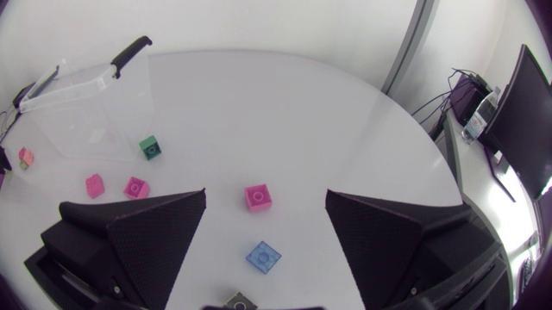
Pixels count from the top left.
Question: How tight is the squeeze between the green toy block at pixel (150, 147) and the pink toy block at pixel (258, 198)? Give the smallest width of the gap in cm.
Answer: 16.7

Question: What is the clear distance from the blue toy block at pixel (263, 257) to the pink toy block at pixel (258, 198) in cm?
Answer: 4.9

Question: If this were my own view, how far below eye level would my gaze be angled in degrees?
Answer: 50

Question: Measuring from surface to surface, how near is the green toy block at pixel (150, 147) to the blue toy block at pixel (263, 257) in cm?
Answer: 22.6

